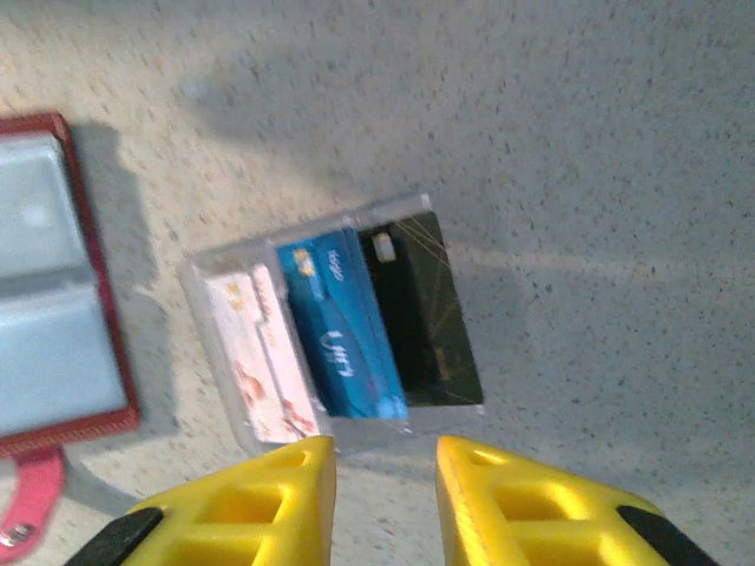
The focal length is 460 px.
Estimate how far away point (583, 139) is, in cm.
26.3
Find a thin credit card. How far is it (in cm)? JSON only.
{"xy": [332, 294], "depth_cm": 20.0}
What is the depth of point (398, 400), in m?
0.198
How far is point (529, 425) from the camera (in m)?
0.274
